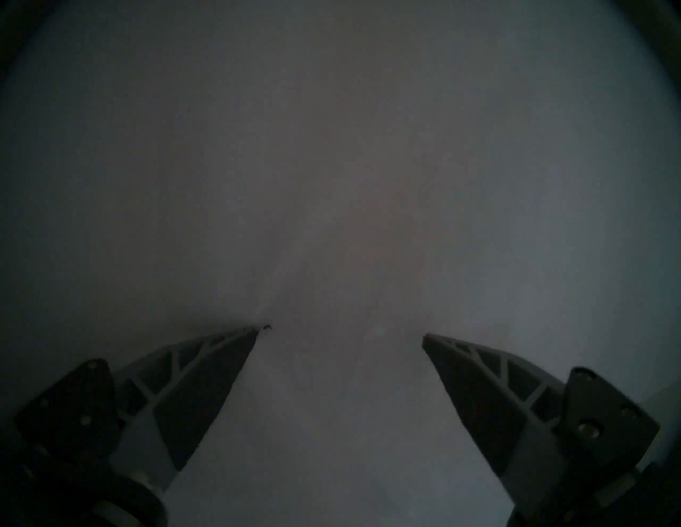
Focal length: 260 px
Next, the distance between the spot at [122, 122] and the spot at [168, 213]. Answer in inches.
My estimate is 2.2 inches.

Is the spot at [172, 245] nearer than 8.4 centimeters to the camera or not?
No.

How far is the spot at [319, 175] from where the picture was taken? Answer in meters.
0.126 meters, roughly.

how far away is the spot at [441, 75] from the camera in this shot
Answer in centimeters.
Maybe 12.8 centimeters.

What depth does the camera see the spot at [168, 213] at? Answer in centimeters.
Roughly 11.8 centimeters.

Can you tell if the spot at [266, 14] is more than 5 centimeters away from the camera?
Yes.

